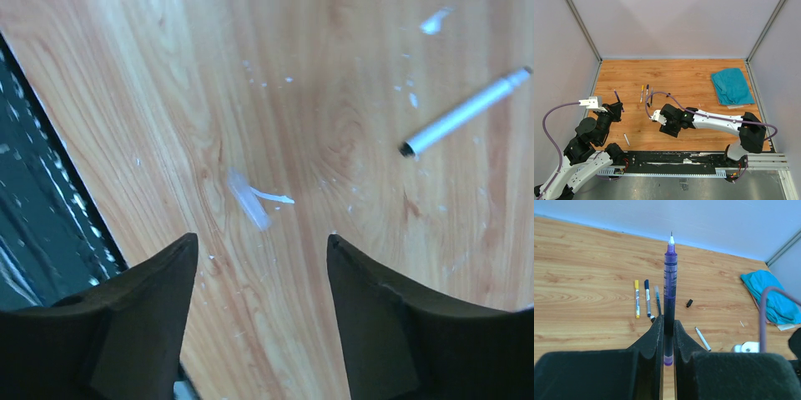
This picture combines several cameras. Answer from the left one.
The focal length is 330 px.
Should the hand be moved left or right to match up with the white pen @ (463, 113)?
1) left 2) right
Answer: 2
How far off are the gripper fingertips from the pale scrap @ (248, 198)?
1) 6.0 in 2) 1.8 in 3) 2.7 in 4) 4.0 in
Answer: 3
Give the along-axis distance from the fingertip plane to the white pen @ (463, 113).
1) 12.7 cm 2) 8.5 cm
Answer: 2
